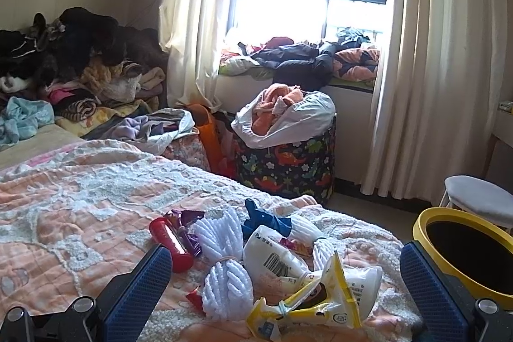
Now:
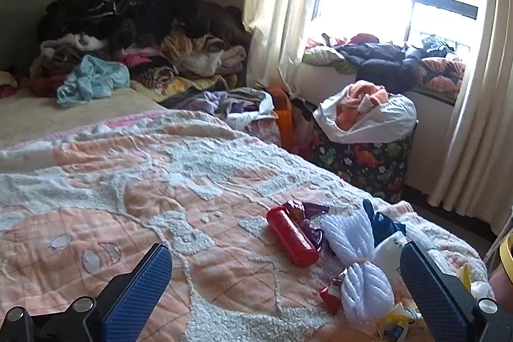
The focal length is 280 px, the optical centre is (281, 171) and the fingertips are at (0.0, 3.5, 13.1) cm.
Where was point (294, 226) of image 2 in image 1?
[172, 234]
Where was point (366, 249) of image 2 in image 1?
[231, 247]
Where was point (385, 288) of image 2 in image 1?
[238, 284]
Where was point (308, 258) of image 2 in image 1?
[182, 263]
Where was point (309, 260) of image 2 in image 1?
[184, 264]
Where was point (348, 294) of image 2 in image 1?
[205, 293]
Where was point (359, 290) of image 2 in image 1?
[215, 288]
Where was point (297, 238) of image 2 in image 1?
[173, 244]
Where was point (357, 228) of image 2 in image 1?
[225, 228]
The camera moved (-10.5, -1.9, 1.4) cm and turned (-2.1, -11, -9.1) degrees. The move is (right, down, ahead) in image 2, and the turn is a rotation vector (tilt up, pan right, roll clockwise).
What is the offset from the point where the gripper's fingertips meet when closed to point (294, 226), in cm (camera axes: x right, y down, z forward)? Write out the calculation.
In image 1: (172, 234)
Lens distortion: too large to triangulate
Depth ≈ 35.3 cm
Right of the camera = (x - centre x) * depth / focal length = (294 - 281) * 35.3 / 280 = 1.6 cm
Down from the camera = (y - centre y) * depth / focal length = (226 - 171) * 35.3 / 280 = 6.9 cm
From the fingertips = (right, down, depth) - fingertips = (1.6, 6.9, 35.3) - (0.0, 3.5, 13.1) = (1.6, 3.4, 22.2) cm
Between the fingers? no
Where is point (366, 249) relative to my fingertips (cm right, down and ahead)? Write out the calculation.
In image 1: (231, 247)
Lens distortion: too large to triangulate
Depth ≈ 29.4 cm
Right of the camera ≈ 9.5 cm
Down from the camera ≈ 8.7 cm
From the fingertips = (right, down, depth) - fingertips = (9.5, 8.7, 29.4) - (0.0, 3.5, 13.1) = (9.5, 5.2, 16.3) cm
Between the fingers? no
